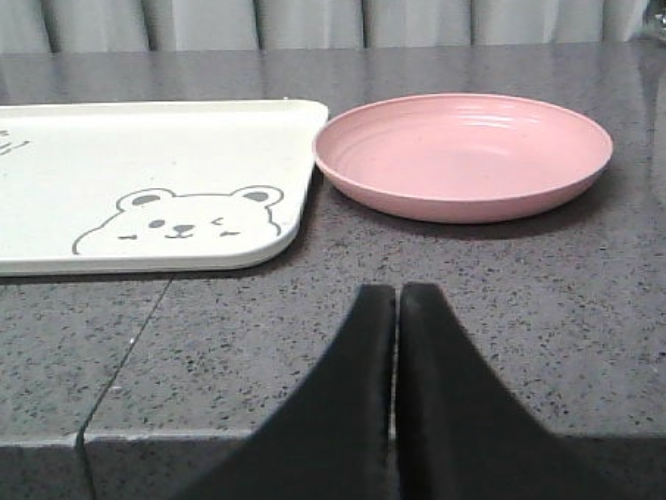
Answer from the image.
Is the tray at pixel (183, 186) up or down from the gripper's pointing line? You'd move down.
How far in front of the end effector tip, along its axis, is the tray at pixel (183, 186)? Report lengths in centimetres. Something like 34.1cm.
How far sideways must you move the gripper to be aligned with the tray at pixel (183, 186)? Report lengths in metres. That's 0.138m to the left.
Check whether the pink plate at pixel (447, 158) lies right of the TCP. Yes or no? yes
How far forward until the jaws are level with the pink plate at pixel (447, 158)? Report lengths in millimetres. The pink plate at pixel (447, 158) is 374mm ahead.
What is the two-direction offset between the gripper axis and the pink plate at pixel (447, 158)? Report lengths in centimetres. It's 3.8cm to the right and 11.3cm down.
